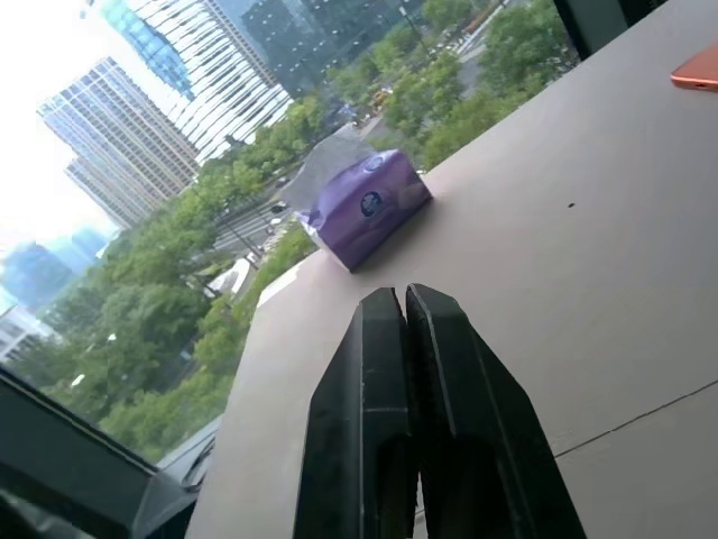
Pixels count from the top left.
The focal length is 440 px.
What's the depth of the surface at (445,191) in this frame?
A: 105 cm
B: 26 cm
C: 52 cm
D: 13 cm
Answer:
C
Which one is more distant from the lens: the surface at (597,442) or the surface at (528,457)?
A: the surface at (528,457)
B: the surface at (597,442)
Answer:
B
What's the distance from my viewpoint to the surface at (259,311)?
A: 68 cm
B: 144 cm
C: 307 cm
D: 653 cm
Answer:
A
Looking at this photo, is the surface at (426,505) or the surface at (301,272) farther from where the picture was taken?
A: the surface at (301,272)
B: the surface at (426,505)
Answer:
A
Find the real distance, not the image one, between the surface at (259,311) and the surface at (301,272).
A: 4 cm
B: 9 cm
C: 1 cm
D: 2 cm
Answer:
B
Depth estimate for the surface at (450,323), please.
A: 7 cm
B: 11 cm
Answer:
A
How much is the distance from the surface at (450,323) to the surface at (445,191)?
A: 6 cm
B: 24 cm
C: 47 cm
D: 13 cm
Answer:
C
